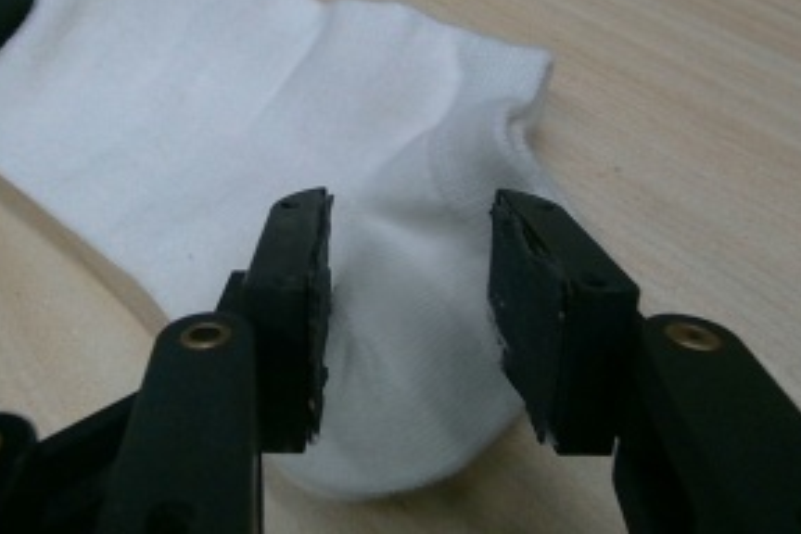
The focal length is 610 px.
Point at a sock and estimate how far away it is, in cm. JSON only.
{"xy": [187, 93], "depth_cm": 14.0}
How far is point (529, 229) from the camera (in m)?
0.08
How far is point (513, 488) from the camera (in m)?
0.10
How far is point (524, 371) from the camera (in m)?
0.08
